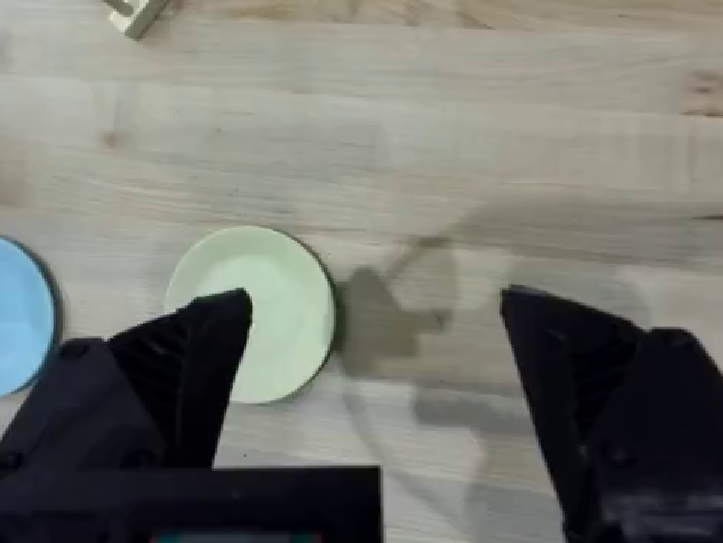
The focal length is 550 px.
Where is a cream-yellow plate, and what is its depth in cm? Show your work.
Pixel: (247, 257)
Edge pixels: (206, 236), (309, 377)
Size in pixels = √((309 − 206)² + (377 − 236)²) = 175 px
True size ≈ 11.4 cm
Depth = focal length × true size / size in pixels = 550 × 11.4 / 175 = 35.8 cm
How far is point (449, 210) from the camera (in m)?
0.346
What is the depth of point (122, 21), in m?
0.355
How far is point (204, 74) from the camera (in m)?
0.366
